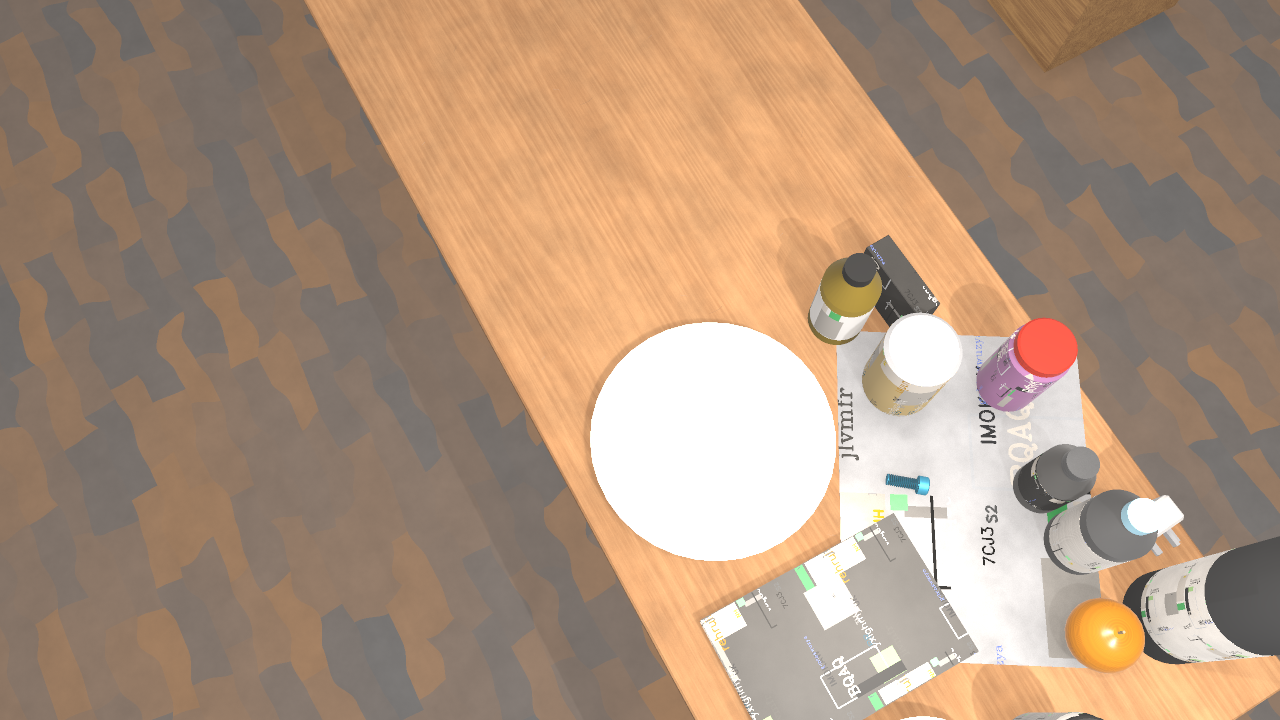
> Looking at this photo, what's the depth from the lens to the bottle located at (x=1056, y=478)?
37.6 in
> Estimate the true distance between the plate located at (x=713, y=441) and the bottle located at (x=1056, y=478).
12.8 in
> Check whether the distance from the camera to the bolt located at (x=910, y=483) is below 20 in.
no
